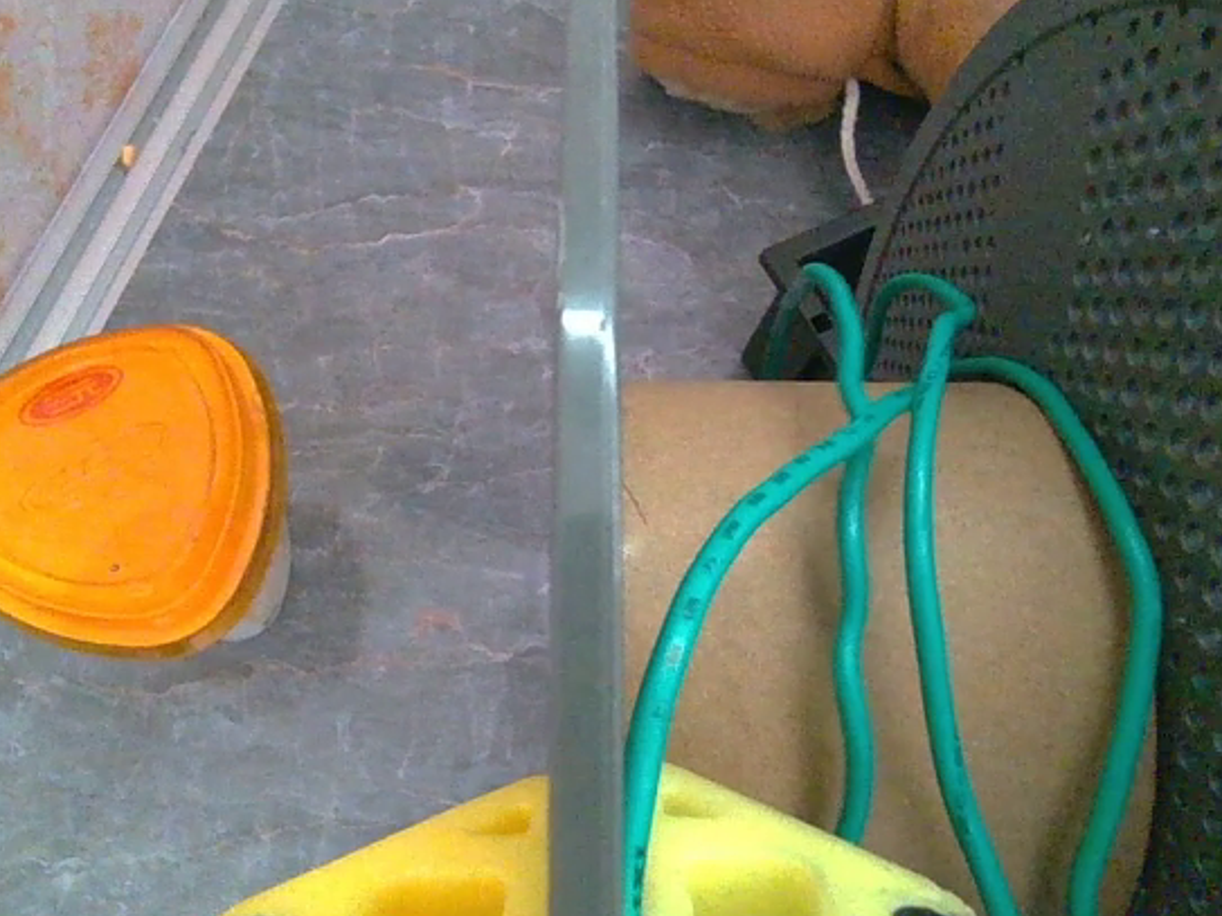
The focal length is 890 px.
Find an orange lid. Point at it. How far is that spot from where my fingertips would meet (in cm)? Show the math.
Where the fingertips would meet: at (612, 811), depth ≈ 9.4 cm
Orange lid: at (95, 494), depth ≈ 23.5 cm
Ahead = object depth − fingertip depth = 23.5 − 9.4 = 14.1 cm
Right of the fingertips ≈ -13.6 cm
Down from the fingertips ≈ -3.2 cm
Total distance = √(ahead² + right² + down²) = √(14.1² + (-13.6)² + (-3.2)²) = 19.8 cm
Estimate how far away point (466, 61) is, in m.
0.431
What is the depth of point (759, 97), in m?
0.374
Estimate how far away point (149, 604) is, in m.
0.234
